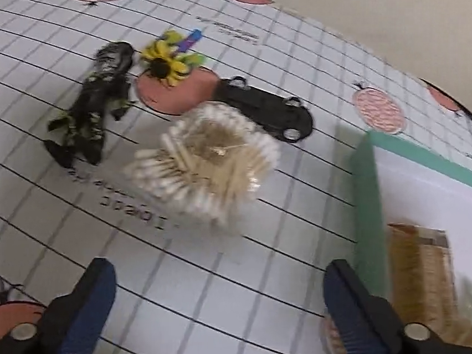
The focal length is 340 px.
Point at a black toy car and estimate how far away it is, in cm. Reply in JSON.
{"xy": [281, 118], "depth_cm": 22.7}
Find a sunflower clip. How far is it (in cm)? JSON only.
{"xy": [168, 58], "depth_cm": 22.7}
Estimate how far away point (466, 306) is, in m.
0.20
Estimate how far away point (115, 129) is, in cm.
21.8
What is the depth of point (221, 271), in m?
0.18
